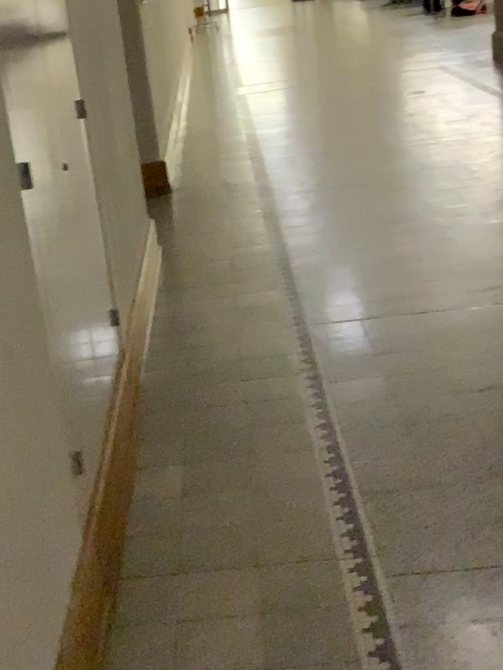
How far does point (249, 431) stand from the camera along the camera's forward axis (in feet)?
11.5

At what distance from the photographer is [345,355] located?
398 cm

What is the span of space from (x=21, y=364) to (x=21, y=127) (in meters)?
0.64

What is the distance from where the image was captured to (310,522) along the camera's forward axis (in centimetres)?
293

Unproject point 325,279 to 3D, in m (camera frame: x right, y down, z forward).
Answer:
(0.32, -0.25, 4.78)

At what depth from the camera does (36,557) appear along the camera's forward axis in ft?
6.84

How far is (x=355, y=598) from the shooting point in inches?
102

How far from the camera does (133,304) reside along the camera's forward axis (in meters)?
3.76

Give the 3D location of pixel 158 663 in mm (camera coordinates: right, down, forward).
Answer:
(-207, 721, 2408)

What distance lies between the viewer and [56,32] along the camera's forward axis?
8.81 feet

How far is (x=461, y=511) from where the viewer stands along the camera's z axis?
2.90 m

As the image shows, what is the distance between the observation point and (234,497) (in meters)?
3.10

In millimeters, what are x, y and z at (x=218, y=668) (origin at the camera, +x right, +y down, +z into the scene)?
(-73, 720, 2383)
